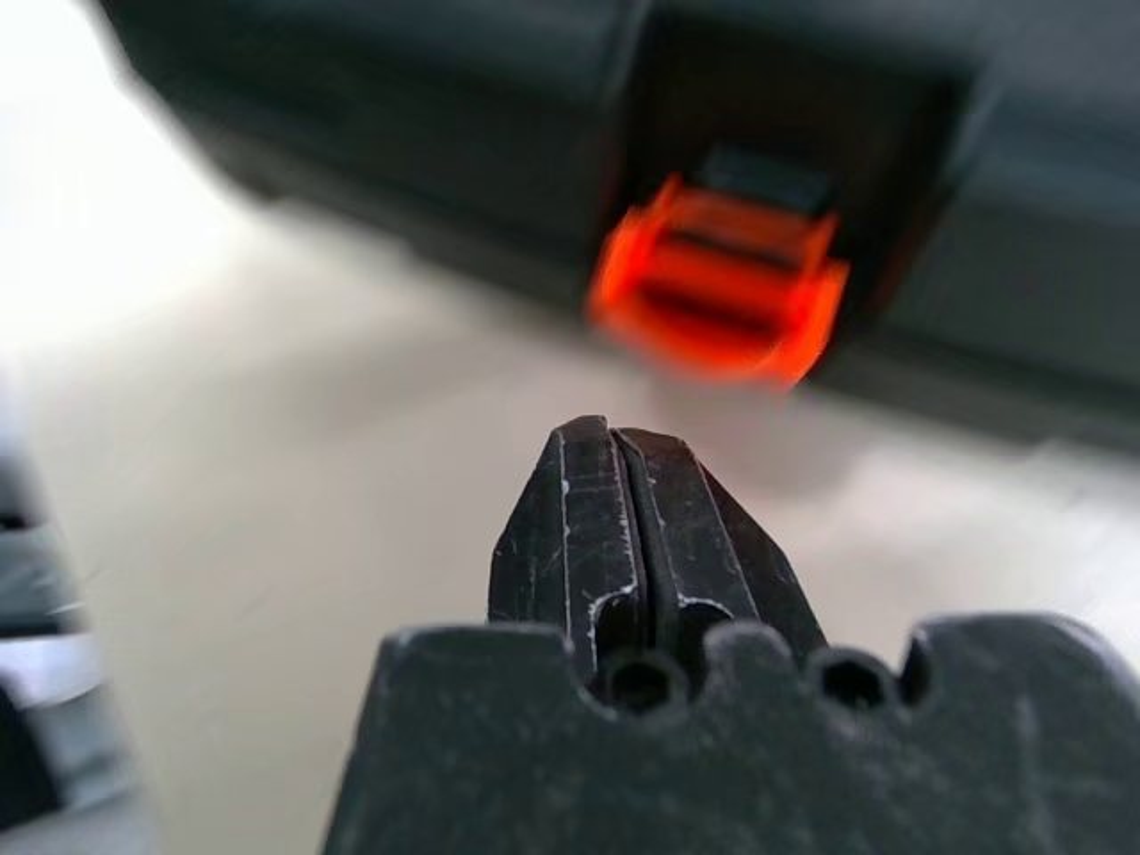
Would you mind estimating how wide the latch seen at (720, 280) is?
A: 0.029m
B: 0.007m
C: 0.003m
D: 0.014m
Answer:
A
